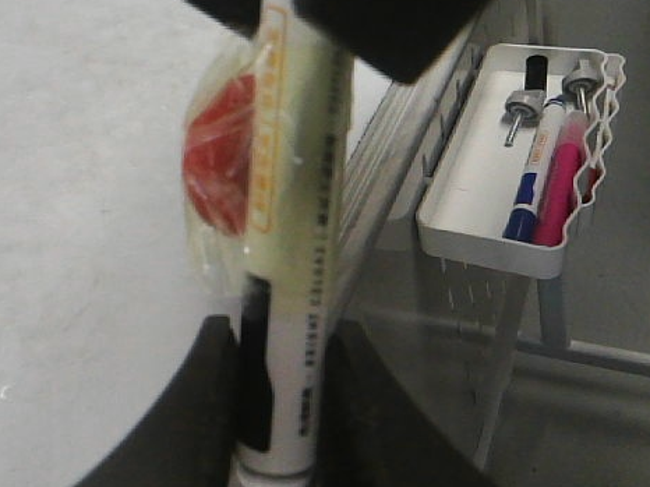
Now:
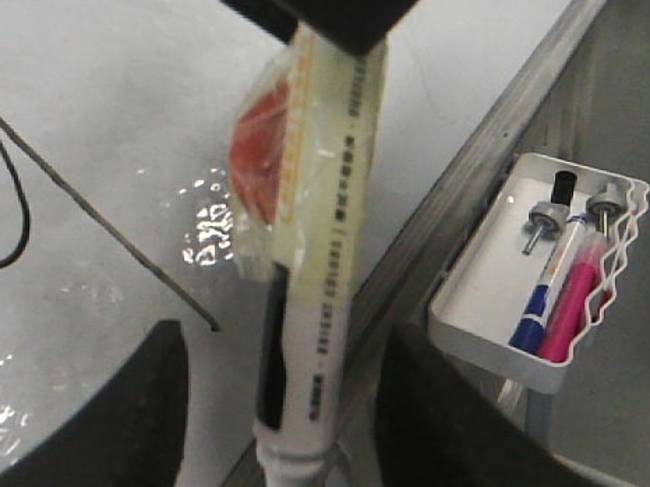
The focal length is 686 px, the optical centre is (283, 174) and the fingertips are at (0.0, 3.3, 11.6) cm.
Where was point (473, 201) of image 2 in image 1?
[427, 105]
